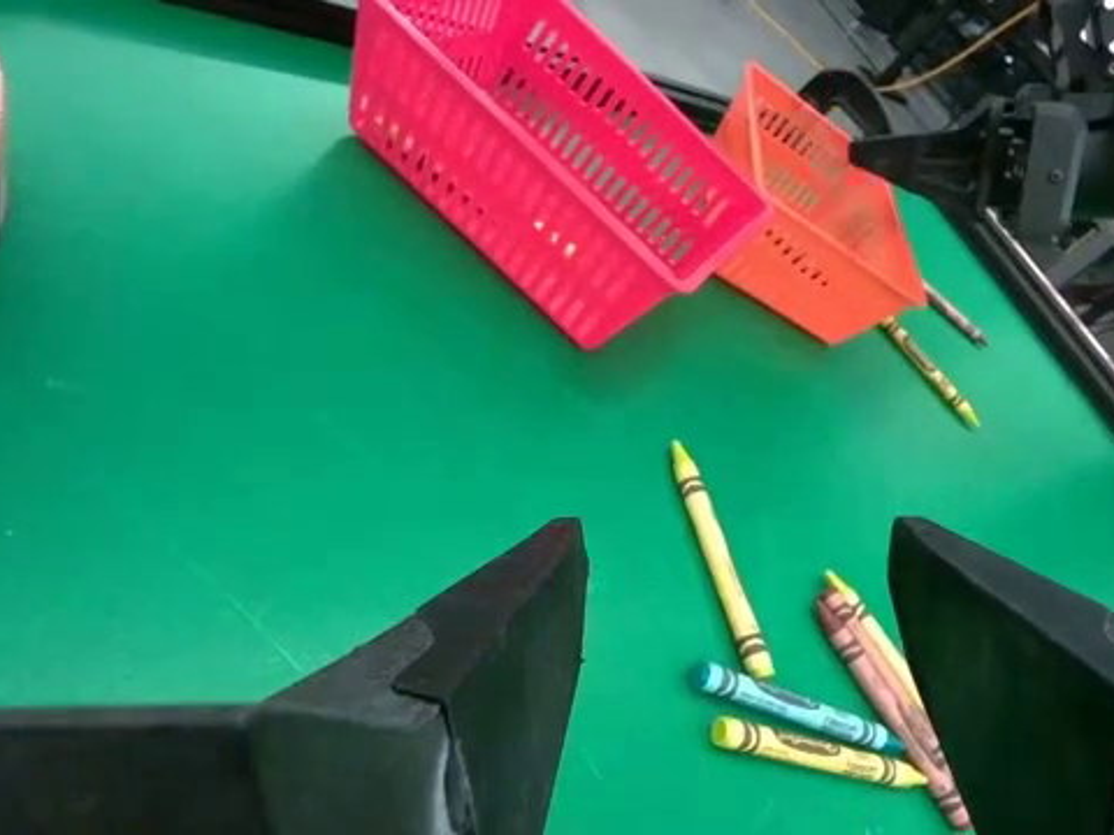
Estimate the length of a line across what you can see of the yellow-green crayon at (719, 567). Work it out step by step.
Physical size ~ 8.6 cm
Edges: (672, 444), (763, 678)
Size in the image = sqrt((763 - 672)**2 + (678 - 444)**2) = 251 px
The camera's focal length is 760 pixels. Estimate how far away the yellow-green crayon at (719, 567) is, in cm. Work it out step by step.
Depth = focal length * physical size / size in the image = 760 * 8.6 / 251 = 26.0 cm
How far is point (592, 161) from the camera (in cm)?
33.6
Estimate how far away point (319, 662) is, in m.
0.168
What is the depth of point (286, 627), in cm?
16.7
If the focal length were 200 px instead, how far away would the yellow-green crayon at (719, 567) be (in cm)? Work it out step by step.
Depth = focal length * physical size / size in the image = 200 * 8.6 / 251 = 6.9 cm
